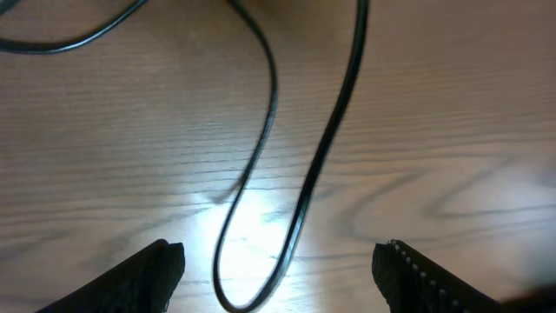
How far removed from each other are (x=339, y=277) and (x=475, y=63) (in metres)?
0.238

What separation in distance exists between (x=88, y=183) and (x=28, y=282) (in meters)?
0.095

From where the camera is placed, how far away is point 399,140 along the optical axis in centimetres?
25.4

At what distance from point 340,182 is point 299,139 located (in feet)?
0.185

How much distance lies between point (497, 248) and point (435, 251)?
3.35 inches

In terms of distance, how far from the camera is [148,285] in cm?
8.0

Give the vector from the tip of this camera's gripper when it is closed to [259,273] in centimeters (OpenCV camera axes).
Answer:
(-1.9, 7.4, 16.5)

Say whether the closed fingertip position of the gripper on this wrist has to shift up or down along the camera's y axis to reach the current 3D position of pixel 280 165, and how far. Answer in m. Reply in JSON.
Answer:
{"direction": "up", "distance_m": 0.026}

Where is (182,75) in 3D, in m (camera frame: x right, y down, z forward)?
(-0.070, -0.058, 0.200)

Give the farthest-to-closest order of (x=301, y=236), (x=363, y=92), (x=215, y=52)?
(x=301, y=236), (x=363, y=92), (x=215, y=52)

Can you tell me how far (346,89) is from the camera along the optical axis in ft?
0.750

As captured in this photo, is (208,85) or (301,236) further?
(301,236)

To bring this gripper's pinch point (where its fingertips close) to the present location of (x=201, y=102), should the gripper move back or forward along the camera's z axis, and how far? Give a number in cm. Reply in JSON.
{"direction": "forward", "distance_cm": 11.3}

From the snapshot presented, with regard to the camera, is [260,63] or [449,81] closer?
[260,63]

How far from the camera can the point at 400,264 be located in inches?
3.36

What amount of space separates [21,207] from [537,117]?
1.506ft

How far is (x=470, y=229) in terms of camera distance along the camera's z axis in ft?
0.998

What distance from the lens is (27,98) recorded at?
0.183m

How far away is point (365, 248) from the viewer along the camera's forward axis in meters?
0.280

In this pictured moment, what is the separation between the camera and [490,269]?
0.330 meters

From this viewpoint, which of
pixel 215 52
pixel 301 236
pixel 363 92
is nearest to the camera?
pixel 215 52

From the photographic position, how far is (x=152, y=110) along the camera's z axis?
0.663 ft

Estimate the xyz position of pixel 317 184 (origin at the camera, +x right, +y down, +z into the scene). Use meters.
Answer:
(0.032, 0.024, 0.248)

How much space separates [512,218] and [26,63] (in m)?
0.462

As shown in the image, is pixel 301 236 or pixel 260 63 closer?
pixel 260 63

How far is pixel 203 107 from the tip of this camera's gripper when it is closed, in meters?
0.145

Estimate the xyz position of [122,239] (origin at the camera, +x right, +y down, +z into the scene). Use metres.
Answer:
(-0.127, 0.066, 0.224)
